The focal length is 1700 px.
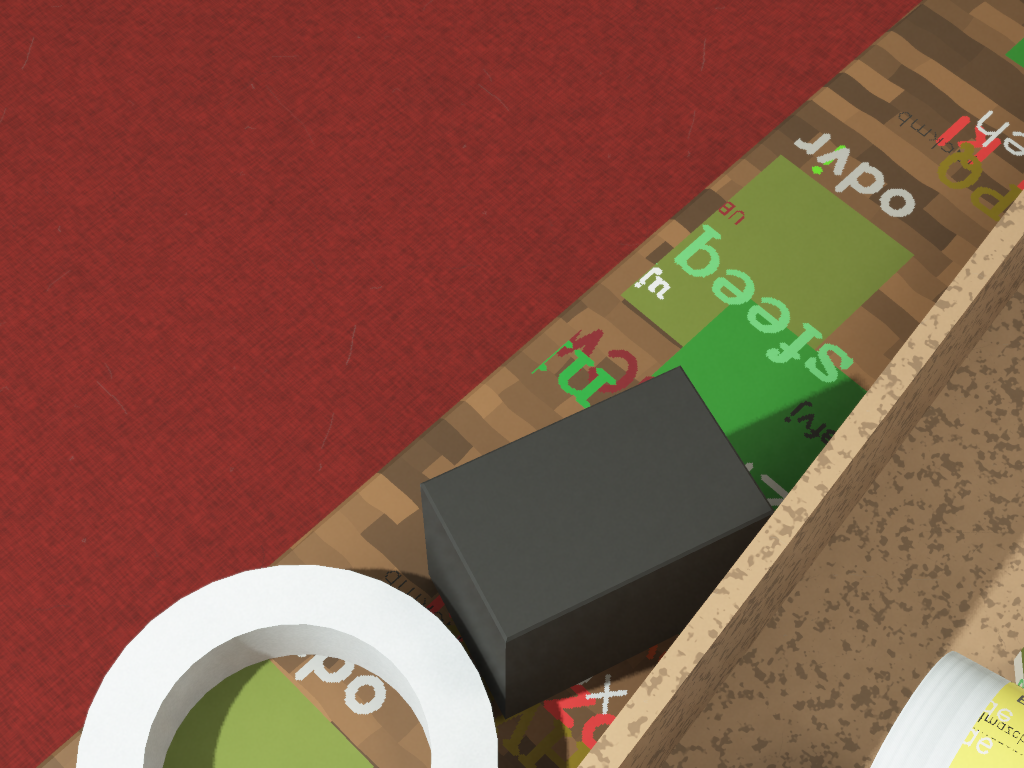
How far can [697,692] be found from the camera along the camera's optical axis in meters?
0.441

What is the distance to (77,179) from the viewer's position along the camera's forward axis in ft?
4.415

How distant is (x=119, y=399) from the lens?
49.19 inches

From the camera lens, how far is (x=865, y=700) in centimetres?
47.8

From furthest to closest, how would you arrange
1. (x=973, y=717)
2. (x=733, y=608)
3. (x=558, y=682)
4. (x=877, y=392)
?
1. (x=558, y=682)
2. (x=877, y=392)
3. (x=733, y=608)
4. (x=973, y=717)

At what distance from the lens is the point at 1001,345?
535mm

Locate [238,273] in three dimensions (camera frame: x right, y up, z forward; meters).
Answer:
(-0.210, 0.085, 1.303)

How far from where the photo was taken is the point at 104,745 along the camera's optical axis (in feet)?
1.474

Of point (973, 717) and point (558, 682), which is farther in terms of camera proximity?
point (558, 682)

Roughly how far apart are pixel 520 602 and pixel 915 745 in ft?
0.338

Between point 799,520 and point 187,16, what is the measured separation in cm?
111.4

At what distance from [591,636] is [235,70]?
40.64 inches

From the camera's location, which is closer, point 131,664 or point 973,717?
point 973,717

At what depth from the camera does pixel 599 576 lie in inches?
17.00

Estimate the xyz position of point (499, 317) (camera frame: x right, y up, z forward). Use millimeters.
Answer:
(-9, 50, 1286)

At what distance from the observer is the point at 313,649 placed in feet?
1.586

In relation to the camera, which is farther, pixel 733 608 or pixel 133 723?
pixel 133 723

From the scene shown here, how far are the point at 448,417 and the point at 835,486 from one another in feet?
0.446

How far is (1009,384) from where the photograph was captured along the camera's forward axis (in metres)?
0.528

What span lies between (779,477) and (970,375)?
0.071 meters

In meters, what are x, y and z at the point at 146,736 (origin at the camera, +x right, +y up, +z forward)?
(-0.097, -0.093, 0.450)

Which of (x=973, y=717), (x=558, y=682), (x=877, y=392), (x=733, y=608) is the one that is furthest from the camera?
(x=558, y=682)

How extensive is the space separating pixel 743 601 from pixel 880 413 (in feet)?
0.214
